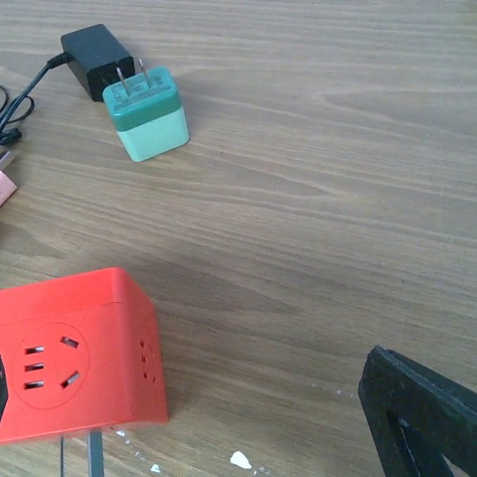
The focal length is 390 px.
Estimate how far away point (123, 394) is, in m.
0.14
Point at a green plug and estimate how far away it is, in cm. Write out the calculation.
Pixel: (149, 116)
Edge pixels: (133, 76), (164, 151)
Apparent size = sqrt((164 - 133)^2 + (151 - 76)^2) = 81 px
Physical size ≈ 4.8 cm
Depth = focal length * physical size / apparent size = 390 * 4.8 / 81 = 23.1 cm
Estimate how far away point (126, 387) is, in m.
0.14
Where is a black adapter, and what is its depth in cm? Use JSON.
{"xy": [96, 61], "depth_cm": 25.8}
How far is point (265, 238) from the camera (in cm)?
21.3
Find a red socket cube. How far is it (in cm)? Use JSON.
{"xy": [76, 352], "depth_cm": 14.3}
